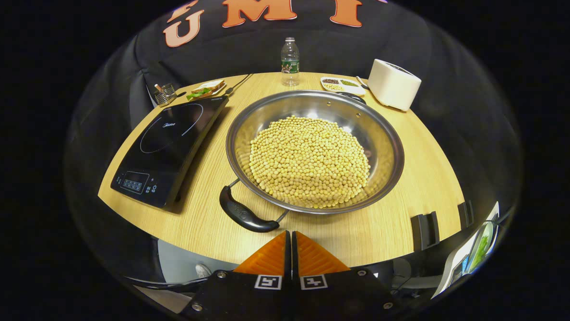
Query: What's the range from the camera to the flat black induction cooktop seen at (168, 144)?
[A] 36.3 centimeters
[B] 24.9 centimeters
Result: [B] 24.9 centimeters
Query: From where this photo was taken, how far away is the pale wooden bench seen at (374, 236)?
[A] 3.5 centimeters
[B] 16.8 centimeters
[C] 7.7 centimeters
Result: [B] 16.8 centimeters
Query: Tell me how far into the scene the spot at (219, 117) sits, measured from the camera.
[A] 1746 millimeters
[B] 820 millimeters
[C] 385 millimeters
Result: [C] 385 millimeters
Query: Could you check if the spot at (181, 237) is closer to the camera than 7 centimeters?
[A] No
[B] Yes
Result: [A] No
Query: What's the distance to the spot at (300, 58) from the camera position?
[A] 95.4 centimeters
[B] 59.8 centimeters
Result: [B] 59.8 centimeters
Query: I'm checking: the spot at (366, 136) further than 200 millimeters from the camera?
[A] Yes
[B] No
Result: [A] Yes
